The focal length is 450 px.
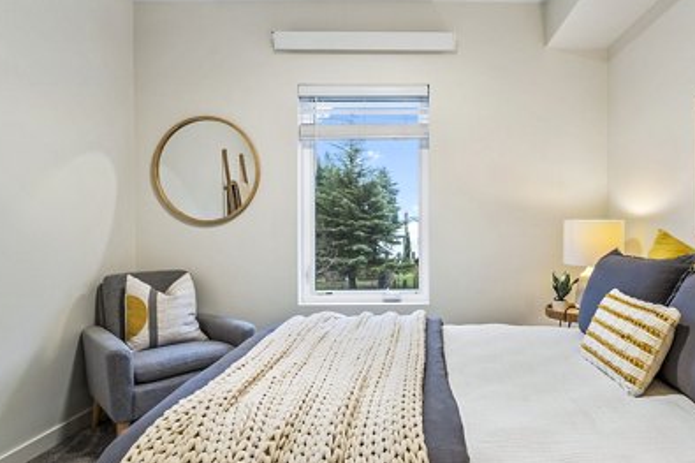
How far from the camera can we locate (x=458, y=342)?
1.95 meters

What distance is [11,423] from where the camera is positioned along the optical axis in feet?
8.14

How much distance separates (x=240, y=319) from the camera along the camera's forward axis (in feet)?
10.9

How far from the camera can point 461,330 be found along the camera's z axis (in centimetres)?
214

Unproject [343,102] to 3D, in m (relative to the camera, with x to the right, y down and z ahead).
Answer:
(-0.01, -0.94, 3.32)

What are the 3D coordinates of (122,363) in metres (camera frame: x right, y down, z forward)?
(-1.07, 0.64, 2.42)

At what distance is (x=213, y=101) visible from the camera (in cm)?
332

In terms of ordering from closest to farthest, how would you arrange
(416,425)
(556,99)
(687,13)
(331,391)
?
(416,425) → (331,391) → (687,13) → (556,99)

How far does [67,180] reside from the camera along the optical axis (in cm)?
280

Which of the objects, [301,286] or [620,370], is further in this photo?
[301,286]

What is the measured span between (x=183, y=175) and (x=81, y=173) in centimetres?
62

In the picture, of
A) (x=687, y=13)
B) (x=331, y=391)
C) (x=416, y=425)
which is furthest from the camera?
(x=687, y=13)

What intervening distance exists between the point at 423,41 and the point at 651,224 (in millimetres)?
1891

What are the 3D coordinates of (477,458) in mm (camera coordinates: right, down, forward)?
(289, 498, 967)

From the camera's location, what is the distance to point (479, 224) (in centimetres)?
312

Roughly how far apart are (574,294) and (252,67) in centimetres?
275

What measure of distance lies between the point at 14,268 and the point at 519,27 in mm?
3281

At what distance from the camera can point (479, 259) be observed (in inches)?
123

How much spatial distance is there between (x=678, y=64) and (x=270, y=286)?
2.85 meters

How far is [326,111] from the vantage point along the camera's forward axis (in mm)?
3317

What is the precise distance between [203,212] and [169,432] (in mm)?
2364

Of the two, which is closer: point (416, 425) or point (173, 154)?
point (416, 425)

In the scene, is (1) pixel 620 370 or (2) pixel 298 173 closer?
(1) pixel 620 370
